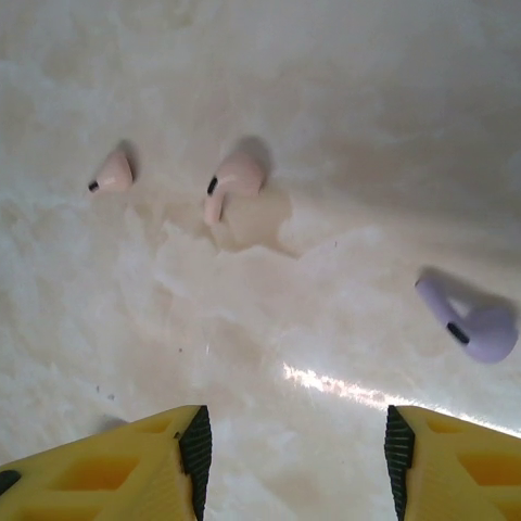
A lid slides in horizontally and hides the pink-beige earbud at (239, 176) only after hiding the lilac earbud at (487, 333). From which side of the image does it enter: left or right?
right
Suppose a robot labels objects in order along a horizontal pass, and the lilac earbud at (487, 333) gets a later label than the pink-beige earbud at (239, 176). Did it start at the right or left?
left
